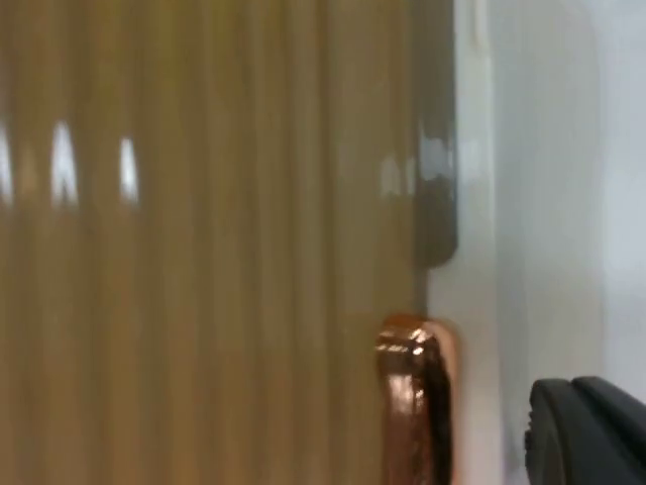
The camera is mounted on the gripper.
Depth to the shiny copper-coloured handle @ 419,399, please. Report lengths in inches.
About 4.9 inches from the camera.
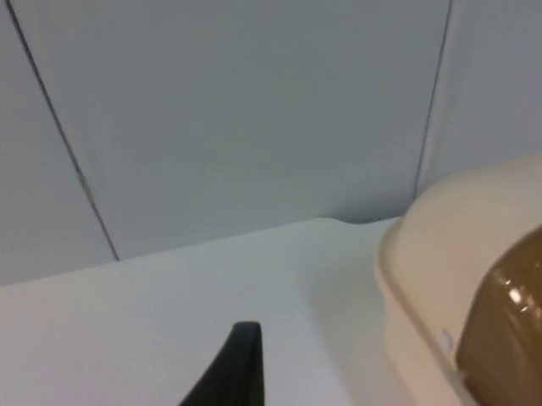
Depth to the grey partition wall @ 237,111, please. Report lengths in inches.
About 21.6 inches from the camera.
